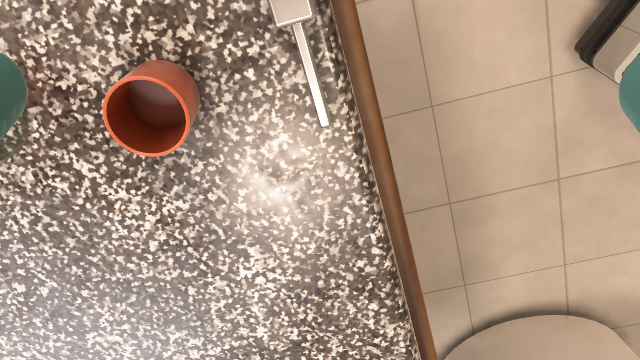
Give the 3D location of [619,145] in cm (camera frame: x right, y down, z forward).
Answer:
(79.6, -9.2, 143.5)

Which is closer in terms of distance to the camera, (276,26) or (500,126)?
(276,26)

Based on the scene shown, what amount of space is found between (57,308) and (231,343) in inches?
7.59

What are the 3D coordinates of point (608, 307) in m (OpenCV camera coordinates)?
(0.907, 0.401, 1.699)

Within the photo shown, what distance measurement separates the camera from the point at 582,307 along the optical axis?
1700mm

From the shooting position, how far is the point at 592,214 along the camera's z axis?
5.044 feet

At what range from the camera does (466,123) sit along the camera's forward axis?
55.42 inches

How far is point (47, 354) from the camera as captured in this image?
622mm

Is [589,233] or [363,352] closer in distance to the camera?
[363,352]

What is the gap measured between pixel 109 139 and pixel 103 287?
17.6 cm

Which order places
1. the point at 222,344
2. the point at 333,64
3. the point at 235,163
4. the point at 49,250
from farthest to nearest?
1. the point at 222,344
2. the point at 49,250
3. the point at 235,163
4. the point at 333,64

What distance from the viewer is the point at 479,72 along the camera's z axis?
1.34 m

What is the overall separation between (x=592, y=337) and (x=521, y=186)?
1.682 ft

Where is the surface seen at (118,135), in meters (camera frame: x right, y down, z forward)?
(-0.163, -0.036, 0.436)

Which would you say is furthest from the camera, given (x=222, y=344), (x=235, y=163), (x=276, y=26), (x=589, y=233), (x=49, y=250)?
(x=589, y=233)

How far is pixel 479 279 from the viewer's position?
1649 mm

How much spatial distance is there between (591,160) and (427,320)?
1028 millimetres

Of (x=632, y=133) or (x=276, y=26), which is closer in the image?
(x=276, y=26)

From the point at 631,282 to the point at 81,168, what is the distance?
5.488 feet

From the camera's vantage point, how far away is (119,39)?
0.45 meters

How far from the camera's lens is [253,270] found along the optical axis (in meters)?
0.56

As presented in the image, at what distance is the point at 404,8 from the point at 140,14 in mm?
938

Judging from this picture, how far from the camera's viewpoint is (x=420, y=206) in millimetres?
1527
